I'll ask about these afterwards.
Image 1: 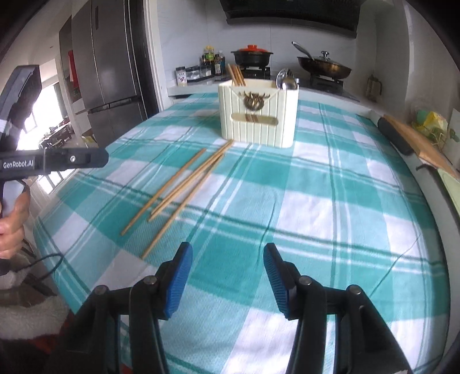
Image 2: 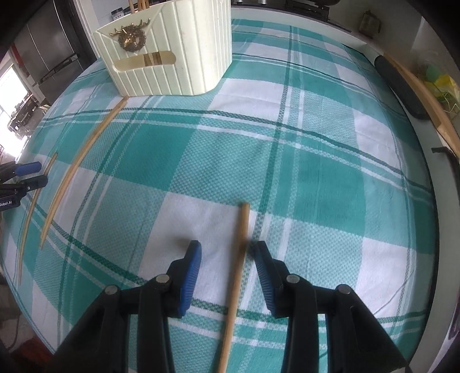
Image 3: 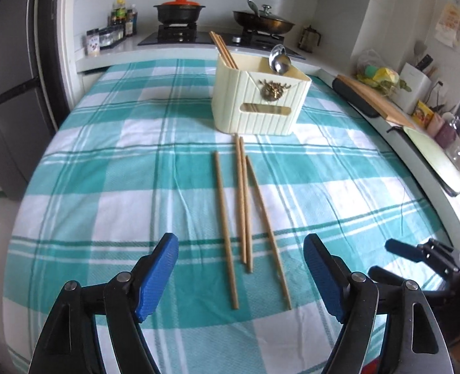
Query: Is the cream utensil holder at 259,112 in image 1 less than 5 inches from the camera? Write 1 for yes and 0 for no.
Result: 0
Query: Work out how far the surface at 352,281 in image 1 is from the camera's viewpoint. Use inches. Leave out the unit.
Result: 5.7
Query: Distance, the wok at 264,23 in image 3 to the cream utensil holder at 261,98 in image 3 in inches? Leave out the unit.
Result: 27.9
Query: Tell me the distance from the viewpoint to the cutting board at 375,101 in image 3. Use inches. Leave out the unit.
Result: 19.7
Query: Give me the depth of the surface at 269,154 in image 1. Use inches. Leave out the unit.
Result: 13.0
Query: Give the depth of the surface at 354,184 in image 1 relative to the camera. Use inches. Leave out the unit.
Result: 10.0
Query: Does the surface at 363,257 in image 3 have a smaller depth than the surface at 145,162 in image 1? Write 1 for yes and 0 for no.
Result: 1
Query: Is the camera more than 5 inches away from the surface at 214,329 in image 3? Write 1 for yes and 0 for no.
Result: 1
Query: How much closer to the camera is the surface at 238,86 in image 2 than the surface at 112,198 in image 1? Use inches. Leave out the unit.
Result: 3.0
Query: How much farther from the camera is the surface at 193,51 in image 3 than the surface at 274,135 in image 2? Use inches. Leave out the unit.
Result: 17.4
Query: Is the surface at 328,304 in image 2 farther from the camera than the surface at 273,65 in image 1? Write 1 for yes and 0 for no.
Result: 0
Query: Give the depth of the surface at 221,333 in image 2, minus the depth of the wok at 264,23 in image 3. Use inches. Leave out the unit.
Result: -22.8
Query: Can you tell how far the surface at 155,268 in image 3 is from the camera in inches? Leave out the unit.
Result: 3.3
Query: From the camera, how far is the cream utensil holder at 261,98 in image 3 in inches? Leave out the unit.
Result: 12.3
